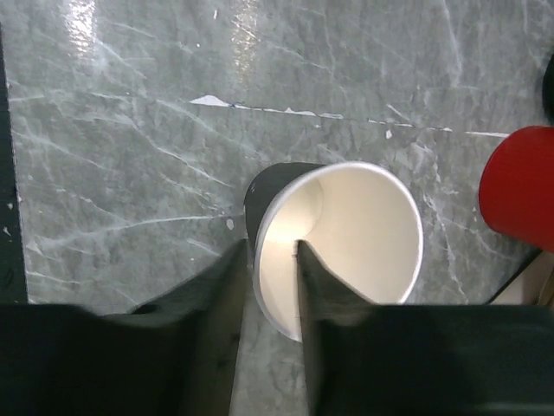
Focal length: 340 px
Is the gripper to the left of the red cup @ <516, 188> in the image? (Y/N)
Y

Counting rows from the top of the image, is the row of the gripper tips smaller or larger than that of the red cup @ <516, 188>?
larger

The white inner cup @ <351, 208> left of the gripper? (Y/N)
N

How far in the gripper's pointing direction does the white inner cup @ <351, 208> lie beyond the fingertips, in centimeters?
4.5cm

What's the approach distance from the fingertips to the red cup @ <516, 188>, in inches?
4.3in

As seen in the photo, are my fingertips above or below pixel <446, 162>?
below

